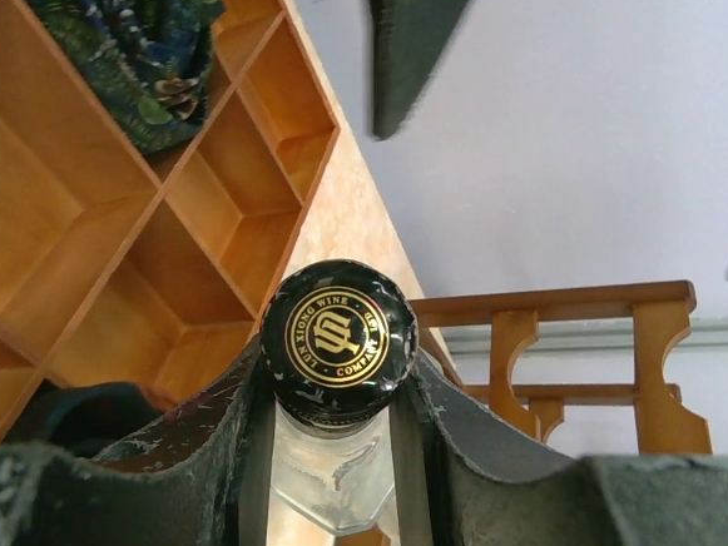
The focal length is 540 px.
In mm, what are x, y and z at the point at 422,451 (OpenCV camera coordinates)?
(8, 25, 76)

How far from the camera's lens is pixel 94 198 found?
22.7 centimetres

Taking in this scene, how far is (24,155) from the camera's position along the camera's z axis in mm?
211

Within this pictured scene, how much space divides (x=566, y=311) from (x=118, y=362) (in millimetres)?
348

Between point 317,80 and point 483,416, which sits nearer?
point 483,416

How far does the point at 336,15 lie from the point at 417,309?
27.7 centimetres

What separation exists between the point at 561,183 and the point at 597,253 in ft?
0.376

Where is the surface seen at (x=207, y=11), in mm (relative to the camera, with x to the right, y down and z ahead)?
(-65, -108, 221)

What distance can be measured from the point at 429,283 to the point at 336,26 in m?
0.369

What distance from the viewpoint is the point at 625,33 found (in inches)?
17.91

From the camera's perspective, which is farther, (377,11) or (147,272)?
(147,272)

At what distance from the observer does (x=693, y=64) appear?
0.463 meters

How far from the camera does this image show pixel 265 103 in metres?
0.375

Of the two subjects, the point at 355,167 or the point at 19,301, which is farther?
the point at 355,167

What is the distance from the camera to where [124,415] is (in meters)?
0.166

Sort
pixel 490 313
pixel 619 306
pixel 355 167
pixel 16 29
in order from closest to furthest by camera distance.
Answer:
1. pixel 16 29
2. pixel 619 306
3. pixel 490 313
4. pixel 355 167

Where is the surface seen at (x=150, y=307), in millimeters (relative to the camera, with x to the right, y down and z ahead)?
(-105, 17, 265)

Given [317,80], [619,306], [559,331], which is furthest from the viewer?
[559,331]

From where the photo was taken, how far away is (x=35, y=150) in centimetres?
21.3

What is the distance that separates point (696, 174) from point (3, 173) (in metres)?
0.578

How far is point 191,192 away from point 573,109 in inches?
14.99

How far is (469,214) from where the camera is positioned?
0.642m

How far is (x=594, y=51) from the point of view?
1.546ft
